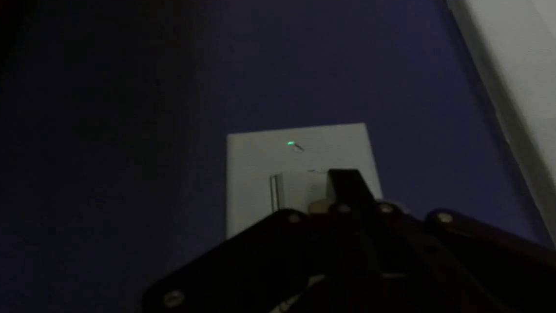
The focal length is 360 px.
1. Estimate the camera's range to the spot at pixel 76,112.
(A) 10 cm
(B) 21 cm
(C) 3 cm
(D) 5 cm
B
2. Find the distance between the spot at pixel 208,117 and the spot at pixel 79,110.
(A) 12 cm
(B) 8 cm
B
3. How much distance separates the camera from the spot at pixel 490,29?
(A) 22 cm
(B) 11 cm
A
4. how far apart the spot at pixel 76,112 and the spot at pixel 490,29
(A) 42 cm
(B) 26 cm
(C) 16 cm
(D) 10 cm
B
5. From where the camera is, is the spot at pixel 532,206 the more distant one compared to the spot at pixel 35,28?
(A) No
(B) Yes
A
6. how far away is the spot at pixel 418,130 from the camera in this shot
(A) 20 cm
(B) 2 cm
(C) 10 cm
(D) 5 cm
A
